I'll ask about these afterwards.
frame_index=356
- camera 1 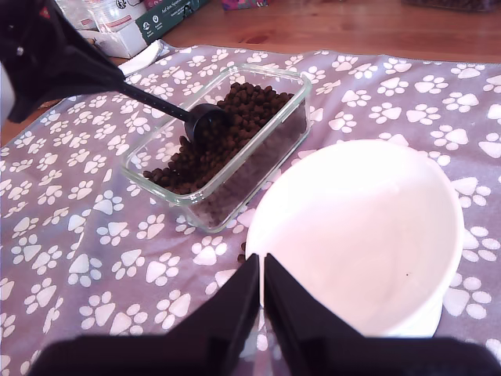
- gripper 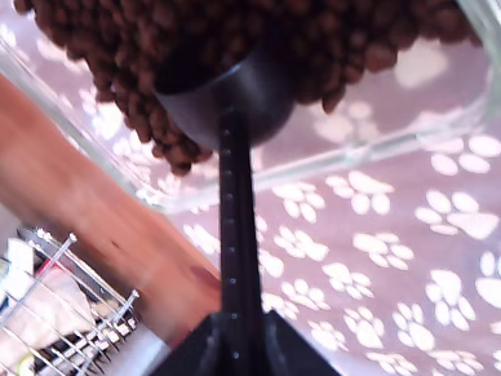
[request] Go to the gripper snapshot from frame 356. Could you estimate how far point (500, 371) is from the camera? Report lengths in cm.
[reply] 33.6 centimeters.
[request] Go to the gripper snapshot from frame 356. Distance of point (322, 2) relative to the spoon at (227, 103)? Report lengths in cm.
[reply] 4.2 centimeters.
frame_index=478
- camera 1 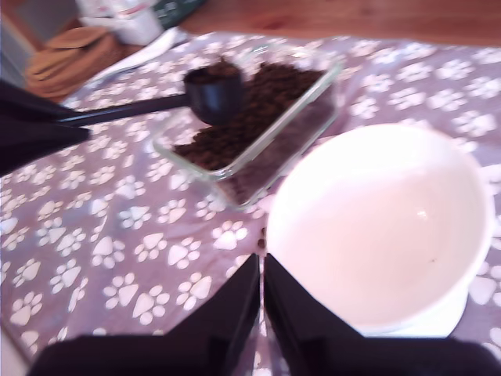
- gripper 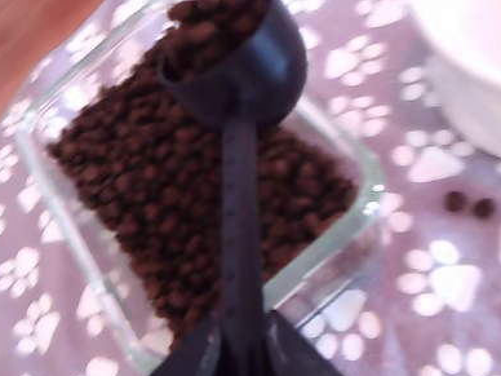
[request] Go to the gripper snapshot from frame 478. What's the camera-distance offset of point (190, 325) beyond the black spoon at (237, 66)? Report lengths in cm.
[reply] 7.5 centimeters.
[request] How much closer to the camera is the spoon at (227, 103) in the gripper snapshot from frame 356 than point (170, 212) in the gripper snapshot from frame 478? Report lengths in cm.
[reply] 10.4 centimeters.
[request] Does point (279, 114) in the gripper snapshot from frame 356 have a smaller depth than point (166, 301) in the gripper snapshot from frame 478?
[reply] Yep.
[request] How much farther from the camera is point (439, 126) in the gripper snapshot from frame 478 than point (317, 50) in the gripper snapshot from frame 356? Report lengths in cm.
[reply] 9.3 centimeters.
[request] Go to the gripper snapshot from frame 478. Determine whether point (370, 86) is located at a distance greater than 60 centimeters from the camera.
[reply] Nope.
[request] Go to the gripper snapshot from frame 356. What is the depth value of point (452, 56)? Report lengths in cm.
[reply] 20.7 centimeters.
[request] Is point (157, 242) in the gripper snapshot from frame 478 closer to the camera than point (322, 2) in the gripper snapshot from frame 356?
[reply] Nope.
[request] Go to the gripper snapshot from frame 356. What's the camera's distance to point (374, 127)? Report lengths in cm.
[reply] 24.9 centimeters.
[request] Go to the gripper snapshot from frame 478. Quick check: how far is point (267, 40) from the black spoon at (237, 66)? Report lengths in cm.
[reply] 1.2 centimeters.
